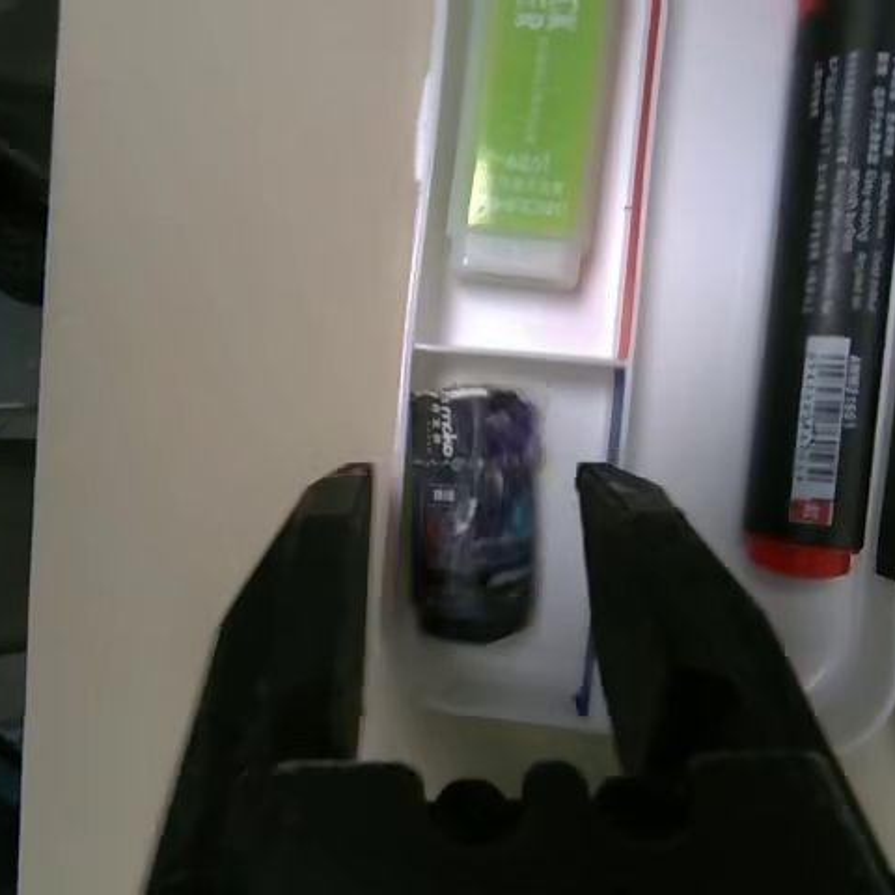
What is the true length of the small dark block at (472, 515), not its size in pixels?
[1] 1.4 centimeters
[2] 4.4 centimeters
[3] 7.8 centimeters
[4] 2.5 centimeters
2

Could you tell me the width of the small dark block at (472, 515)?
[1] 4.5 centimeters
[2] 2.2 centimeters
2

